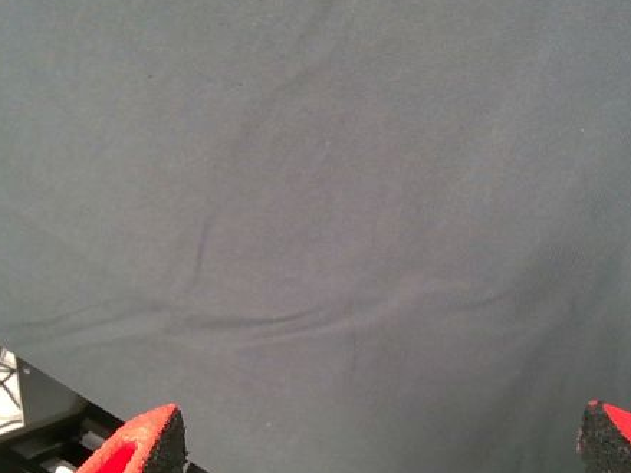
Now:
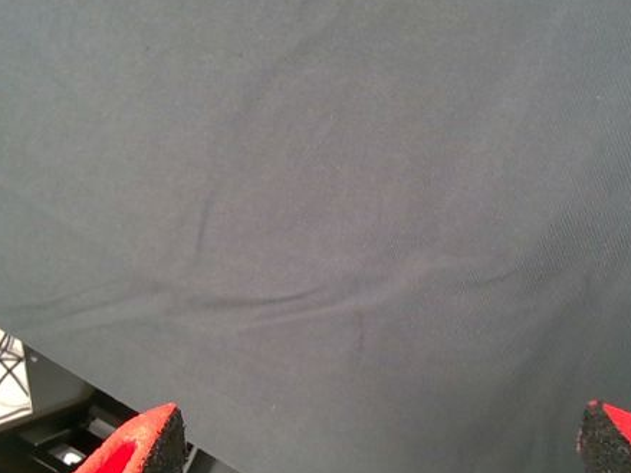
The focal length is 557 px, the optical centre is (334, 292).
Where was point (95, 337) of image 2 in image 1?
[94, 354]
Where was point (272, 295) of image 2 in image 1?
[268, 315]
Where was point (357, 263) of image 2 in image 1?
[351, 285]
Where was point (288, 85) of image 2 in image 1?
[286, 114]
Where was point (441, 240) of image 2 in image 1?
[433, 264]
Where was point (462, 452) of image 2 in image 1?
[452, 469]
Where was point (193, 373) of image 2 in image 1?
[190, 390]
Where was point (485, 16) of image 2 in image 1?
[474, 52]
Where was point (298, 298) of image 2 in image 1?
[293, 318]
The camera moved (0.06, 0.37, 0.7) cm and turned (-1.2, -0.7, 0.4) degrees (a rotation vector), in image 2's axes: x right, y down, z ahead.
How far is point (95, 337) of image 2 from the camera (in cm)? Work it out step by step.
Same point in image 1: (94, 354)
Lens distortion: small
With the camera's turn undone = (94, 354) rotated by (1.2, 0.7, -0.4) degrees = (103, 344)
Shift in x = 103 - 95 = 8 px, too small to triangulate
Estimated depth: about 24.8 cm
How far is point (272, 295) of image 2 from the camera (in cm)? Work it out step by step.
Same point in image 1: (268, 315)
Lens distortion: small
With the camera's turn undone = (268, 315) rotated by (1.2, 0.7, -0.4) degrees = (275, 304)
Shift in y = 304 - 295 = 9 px, too small to triangulate
Estimated depth: about 22.8 cm
